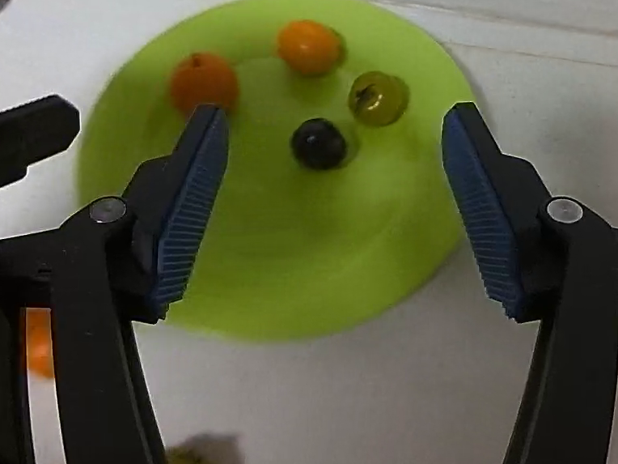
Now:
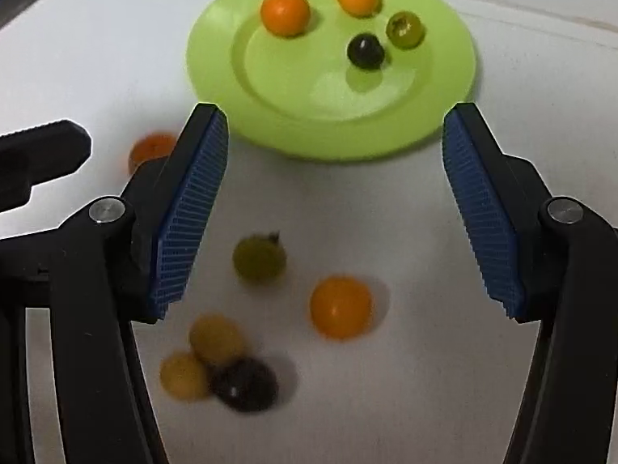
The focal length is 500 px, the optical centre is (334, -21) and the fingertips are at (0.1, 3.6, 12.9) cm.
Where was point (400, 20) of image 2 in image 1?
[367, 89]
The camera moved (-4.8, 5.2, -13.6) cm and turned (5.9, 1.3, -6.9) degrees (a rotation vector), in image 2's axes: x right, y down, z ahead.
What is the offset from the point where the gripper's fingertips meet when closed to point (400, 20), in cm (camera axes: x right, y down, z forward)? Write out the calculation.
In image 1: (367, 89)
Lens distortion: small
With the camera's turn undone = (367, 89) rotated by (-5.9, -1.3, 6.9) degrees = (339, 147)
Shift in y = 147 − 20 = 127 px
Pixels from centre = 147 − (-21) = 168 px
Depth = (focal length × move down − pixels from centre × move ahead) / shift = (500 × 5.2 − 168 × (-13.6)) / 127 = (2600 − (-2284.8)) / 127 = 4884.8 / 127 = 38.5 cm
Right of the camera = (x − centre x) × depth / focal length = (400 − 334) × 38.5 / 500 = 5.1 cm
Down from the camera = (y − centre y) × depth / focal length = (20 − (-21)) × 38.5 / 500 = 3.2 cm
From the fingertips = (right, down, depth) − fingertips = (5.1, 3.2, 38.5) − (0.1, 3.6, 12.9) = (5.0, -0.4, 25.6) cm
Is that point where the fingertips would close? no
